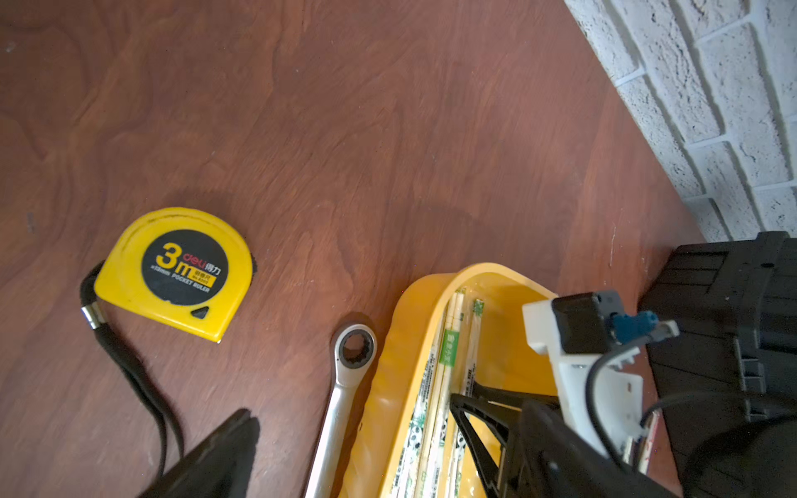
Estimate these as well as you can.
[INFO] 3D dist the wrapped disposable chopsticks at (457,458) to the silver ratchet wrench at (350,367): 0.134 metres.
